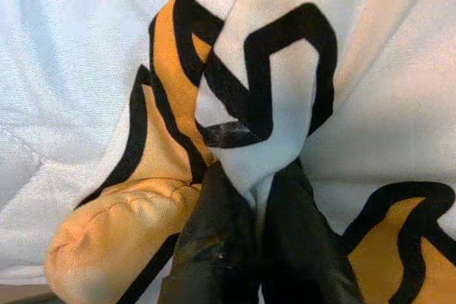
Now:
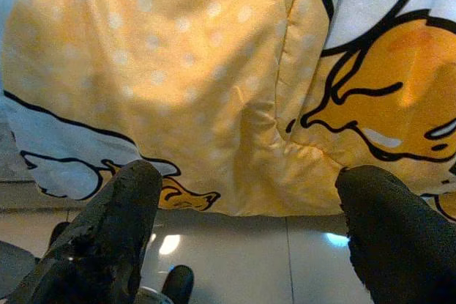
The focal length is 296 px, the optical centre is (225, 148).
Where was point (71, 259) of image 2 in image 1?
on the gripper
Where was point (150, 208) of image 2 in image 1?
on the gripper
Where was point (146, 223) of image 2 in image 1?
on the gripper
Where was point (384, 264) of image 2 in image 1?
on the gripper
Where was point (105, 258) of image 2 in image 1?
on the gripper
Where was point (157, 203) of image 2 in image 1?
on the gripper
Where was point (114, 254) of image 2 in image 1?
on the gripper
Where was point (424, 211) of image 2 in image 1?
on the gripper
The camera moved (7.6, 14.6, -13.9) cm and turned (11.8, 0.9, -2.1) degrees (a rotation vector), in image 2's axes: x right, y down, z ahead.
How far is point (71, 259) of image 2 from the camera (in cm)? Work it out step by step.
Match in image 1: it moves with the camera, so can't triangulate
Estimated depth ≈ 5.7 cm
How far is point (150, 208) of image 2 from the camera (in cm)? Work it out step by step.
Match in image 1: it moves with the camera, so can't triangulate
Estimated depth ≈ 8.5 cm
